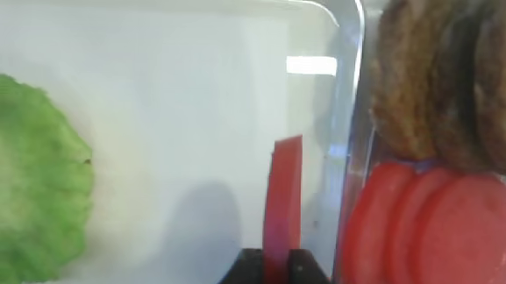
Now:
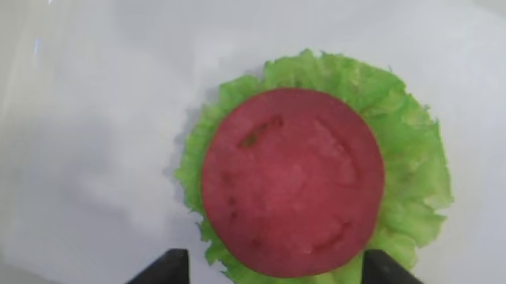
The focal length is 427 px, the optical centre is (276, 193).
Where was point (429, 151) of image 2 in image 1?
[58, 122]
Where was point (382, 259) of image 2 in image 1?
on the gripper
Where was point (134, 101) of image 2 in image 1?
out of view
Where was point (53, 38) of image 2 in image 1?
out of view
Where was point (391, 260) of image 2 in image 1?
on the gripper
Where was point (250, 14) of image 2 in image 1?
out of view
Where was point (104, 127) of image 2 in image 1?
out of view
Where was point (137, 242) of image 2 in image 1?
out of view
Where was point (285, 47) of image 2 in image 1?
out of view
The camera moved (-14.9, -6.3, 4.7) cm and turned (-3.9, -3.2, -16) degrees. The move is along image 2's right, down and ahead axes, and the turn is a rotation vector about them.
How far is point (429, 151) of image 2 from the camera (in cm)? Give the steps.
Match in image 1: (58, 122)
Lens distortion: small
Without the rotation = (58, 122) rotated by (3.9, 3.2, 16) degrees = (115, 40)
Parallax in x = 115 − 429 = -314 px
Pixels from centre = 115 − 276 = -161 px
Depth = (focal length × move right − pixels from centre × move ahead) ÷ parallax = (427 × (-14.9) − (-161) × 4.7) ÷ (-314) = (-6362.3 − (-756.7)) ÷ (-314) = -5605.6 ÷ (-314) = 17.9 cm
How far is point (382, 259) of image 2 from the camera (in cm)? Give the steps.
Match in image 1: it moves with the camera, so can't triangulate
Estimated depth ≈ 11.5 cm
